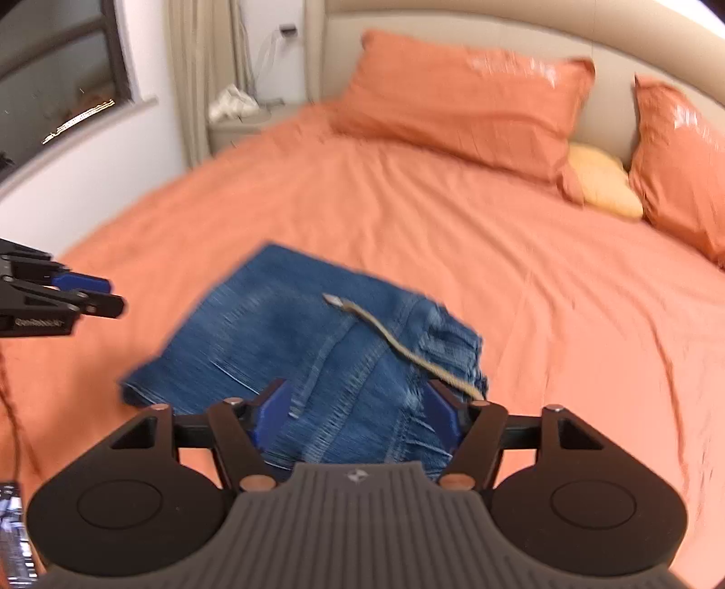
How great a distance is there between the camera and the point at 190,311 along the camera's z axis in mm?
367

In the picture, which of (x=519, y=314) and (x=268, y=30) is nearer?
(x=519, y=314)

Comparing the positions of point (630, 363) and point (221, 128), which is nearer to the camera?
point (630, 363)

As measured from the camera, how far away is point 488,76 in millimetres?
586

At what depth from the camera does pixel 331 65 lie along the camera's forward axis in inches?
37.33

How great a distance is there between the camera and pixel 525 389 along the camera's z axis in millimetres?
314

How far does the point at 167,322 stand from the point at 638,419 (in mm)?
584

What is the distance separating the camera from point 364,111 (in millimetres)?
751

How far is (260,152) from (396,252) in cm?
50.9

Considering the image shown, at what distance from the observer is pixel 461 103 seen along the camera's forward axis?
2.041ft

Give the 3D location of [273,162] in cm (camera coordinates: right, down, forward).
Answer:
(-20.6, -31.8, 69.5)

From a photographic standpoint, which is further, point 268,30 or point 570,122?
point 268,30

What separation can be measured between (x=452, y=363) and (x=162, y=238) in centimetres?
50.7

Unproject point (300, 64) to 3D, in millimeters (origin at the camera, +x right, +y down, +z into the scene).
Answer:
(-256, -953, 1074)

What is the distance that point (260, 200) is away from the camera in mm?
575

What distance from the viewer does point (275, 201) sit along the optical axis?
1.873ft

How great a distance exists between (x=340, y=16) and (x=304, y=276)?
1.031 metres
